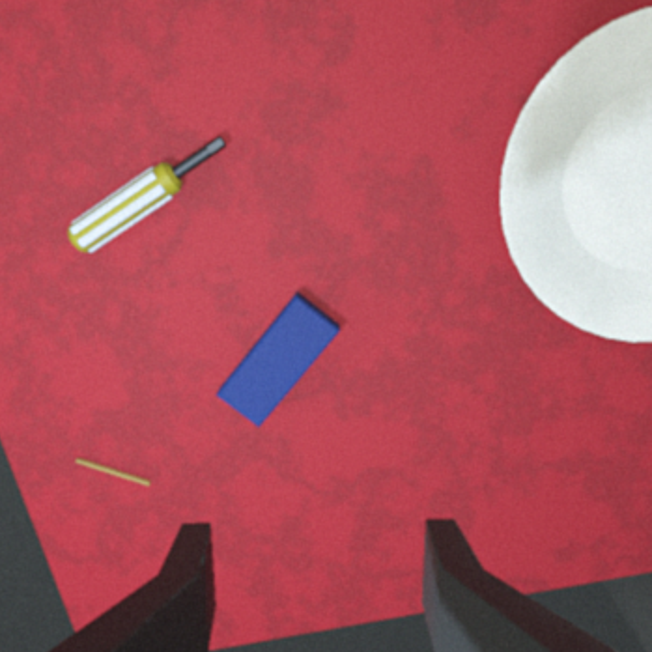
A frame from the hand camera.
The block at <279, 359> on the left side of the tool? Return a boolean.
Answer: true
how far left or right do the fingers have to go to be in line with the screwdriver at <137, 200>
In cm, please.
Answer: left by 10.1 cm
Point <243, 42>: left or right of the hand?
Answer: left
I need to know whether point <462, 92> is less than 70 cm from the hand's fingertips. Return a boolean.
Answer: true
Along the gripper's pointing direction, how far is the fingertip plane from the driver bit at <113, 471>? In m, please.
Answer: about 0.320 m
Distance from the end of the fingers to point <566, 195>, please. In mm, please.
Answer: about 354 mm
